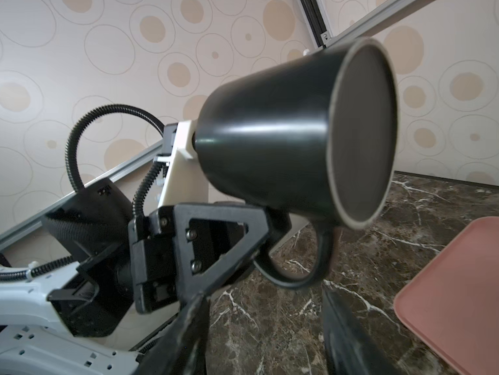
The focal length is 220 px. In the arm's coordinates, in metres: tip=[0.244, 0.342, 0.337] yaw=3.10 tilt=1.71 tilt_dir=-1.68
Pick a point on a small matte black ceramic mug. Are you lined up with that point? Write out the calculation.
Small matte black ceramic mug: at (297, 129)
Spot straight below the gripper: below the picture
Error right in the picture ≈ 0.043 m
Error up in the picture ≈ 0.013 m
Picture right, in the arm's axes = (cos(yaw), sin(yaw)) = (cos(3.10), sin(3.10)) = (-0.999, 0.042)
Picture up, in the arm's axes = (-sin(yaw), cos(yaw)) = (-0.042, -0.999)
Move = error right × picture right + error up × picture up = 0.043 × (-0.999, 0.042) + 0.013 × (-0.042, -0.999) = (-0.044, -0.011) m
Target = tip + move = (0.244, 0.342) + (-0.044, -0.011) = (0.200, 0.331) m
Length of the move = √((-0.044)² + (-0.011)²) = 0.045 m
Lined up (within 0.02 m)? 0.045 ≥ 0.02, so no
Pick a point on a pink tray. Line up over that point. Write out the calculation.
Pink tray: at (485, 305)
Spot straight below the gripper: below the picture
Error right in the picture ≈ 0.202 m
Error up in the picture ≈ 0.172 m
Picture right, in the arm's axes = (cos(yaw), sin(yaw)) = (cos(3.10), sin(3.10)) = (-0.999, 0.042)
Picture up, in the arm's axes = (-sin(yaw), cos(yaw)) = (-0.042, -0.999)
Move = error right × picture right + error up × picture up = 0.202 × (-0.999, 0.042) + 0.172 × (-0.042, -0.999) = (-0.209, -0.163) m
Target = tip + move = (0.244, 0.342) + (-0.209, -0.163) = (0.035, 0.179) m
Length of the move = √((-0.209)² + (-0.163)²) = 0.265 m
Lined up before moving (within 0.02 m)? 0.265 ≥ 0.02, so no
